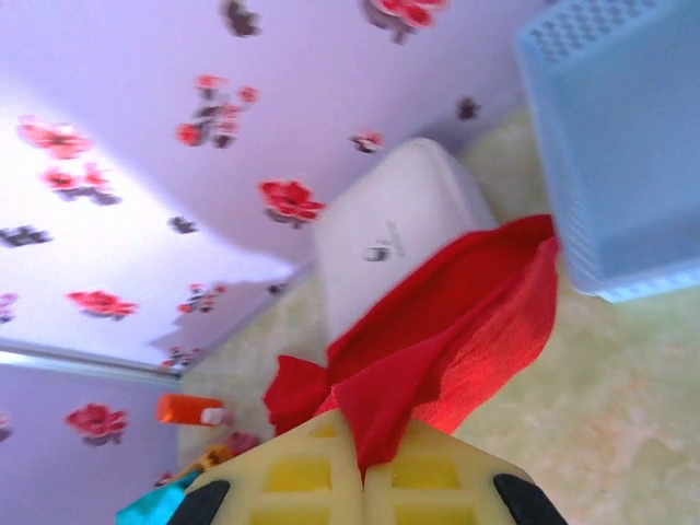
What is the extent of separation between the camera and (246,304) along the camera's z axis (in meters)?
0.869

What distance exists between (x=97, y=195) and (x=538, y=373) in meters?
0.615

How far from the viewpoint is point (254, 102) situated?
53.4cm

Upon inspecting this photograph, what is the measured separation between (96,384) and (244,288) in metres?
0.416

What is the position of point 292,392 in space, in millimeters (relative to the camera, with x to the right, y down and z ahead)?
(-92, 195, 645)

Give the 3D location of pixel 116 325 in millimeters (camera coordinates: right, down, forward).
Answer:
(-475, 125, 849)

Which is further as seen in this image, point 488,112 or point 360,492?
point 488,112

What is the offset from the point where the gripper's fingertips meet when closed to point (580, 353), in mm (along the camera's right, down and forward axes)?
(222, 53, 323)

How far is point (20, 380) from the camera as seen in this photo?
0.821m

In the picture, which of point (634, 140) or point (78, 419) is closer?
point (634, 140)

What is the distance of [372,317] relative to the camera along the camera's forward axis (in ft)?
1.598

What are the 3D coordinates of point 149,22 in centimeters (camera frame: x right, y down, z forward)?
(-21.4, -25.3, 44.3)

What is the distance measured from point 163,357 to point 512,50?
91.9cm

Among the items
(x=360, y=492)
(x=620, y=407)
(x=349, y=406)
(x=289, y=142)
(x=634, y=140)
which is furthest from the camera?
(x=289, y=142)

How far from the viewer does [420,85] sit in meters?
0.556

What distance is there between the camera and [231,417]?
788mm

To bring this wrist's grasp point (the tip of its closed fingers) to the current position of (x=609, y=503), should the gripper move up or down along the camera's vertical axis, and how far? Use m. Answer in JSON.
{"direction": "down", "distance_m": 0.170}

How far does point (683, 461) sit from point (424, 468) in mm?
389

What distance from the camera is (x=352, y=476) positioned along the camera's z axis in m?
0.064

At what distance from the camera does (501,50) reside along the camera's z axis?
21.09 inches

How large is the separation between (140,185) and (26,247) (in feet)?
0.740

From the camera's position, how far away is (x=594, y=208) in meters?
0.448

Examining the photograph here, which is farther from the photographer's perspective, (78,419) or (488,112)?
(78,419)

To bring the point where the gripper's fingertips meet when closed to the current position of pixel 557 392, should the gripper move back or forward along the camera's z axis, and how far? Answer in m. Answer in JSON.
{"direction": "forward", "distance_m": 0.327}

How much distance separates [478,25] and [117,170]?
50.1 centimetres

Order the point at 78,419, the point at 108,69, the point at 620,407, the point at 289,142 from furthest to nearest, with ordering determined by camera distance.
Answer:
the point at 78,419, the point at 289,142, the point at 108,69, the point at 620,407

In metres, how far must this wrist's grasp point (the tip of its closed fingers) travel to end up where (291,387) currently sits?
0.588
